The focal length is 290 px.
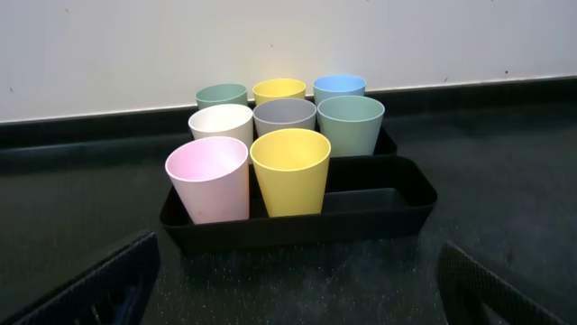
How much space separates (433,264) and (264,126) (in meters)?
0.217

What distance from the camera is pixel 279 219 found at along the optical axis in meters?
0.263

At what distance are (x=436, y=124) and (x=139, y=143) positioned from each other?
0.494m

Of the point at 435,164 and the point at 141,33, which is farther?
the point at 141,33

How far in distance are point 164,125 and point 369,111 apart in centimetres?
33.7

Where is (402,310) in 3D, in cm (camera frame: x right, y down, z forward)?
(9.3, 11.3, 22.4)

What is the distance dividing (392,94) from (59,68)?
52.6cm

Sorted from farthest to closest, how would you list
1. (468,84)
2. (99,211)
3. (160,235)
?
1. (468,84)
2. (99,211)
3. (160,235)

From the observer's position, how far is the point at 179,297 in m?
0.248

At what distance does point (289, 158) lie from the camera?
307 mm

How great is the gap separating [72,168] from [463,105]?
0.635 m

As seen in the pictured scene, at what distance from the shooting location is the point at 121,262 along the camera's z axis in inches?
3.20

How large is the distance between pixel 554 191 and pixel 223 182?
1.181 feet

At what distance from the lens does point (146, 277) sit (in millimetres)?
91

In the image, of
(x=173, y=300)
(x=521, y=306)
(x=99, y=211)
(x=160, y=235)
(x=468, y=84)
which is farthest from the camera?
(x=468, y=84)

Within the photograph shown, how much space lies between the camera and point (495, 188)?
0.335 metres

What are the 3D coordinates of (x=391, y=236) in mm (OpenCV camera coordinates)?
(106, 71, 283)

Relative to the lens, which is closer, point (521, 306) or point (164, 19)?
point (521, 306)

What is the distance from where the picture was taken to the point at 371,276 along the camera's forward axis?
0.251 m

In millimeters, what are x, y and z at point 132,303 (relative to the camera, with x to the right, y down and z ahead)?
(-44, 41, 84)

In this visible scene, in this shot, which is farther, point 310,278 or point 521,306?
point 310,278

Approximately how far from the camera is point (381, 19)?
1.394 feet

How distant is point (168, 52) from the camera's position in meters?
0.443
